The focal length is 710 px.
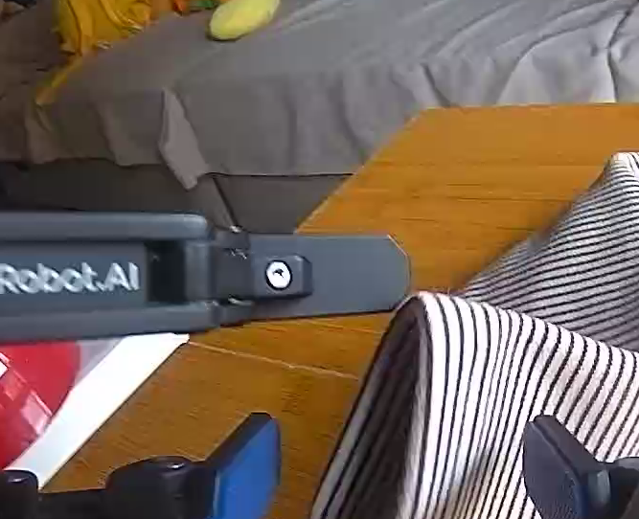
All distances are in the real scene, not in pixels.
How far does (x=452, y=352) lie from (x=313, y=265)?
3.6cm

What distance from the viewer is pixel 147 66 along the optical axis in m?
1.533

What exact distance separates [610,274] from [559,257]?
0.024 meters

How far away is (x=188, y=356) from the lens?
1.147ft

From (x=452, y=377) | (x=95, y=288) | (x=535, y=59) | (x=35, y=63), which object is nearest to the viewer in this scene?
(x=95, y=288)

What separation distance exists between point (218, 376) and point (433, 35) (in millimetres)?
782

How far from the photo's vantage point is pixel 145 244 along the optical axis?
0.102 meters

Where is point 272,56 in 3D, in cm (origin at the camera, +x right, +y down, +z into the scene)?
(-8.7, -35.7, 123.1)

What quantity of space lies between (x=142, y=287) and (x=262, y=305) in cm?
2.4

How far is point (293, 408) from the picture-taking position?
0.290m

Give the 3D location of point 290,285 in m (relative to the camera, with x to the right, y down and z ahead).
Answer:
(-0.005, 0.004, 0.121)

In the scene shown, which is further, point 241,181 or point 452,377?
point 241,181

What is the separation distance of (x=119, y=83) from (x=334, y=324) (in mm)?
1354

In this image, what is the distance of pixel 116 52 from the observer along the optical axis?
174.7 centimetres

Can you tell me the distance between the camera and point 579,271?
247 millimetres

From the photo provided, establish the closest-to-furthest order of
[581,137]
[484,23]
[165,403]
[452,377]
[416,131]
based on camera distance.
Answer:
[452,377]
[165,403]
[581,137]
[416,131]
[484,23]

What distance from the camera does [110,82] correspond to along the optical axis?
5.096 ft

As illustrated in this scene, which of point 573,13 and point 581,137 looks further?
point 573,13

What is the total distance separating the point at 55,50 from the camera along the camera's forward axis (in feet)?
6.547

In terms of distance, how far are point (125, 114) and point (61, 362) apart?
1027 millimetres

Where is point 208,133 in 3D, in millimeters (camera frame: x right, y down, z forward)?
(-220, -246, 1381)

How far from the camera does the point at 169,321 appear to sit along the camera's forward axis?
0.341 ft

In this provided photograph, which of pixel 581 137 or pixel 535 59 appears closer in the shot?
pixel 581 137
